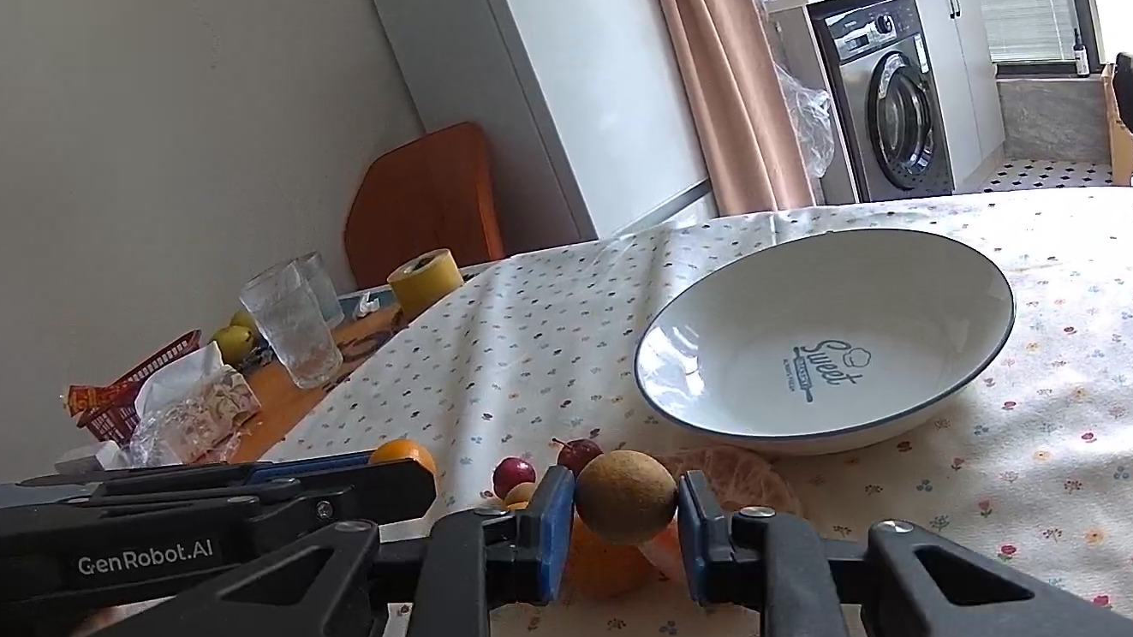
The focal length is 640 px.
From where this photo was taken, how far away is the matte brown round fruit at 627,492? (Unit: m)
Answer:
0.127 meters
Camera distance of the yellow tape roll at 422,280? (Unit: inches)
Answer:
26.4 inches
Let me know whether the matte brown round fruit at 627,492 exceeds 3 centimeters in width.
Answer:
no
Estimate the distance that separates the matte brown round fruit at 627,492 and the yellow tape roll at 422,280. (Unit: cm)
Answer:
59.4 centimeters
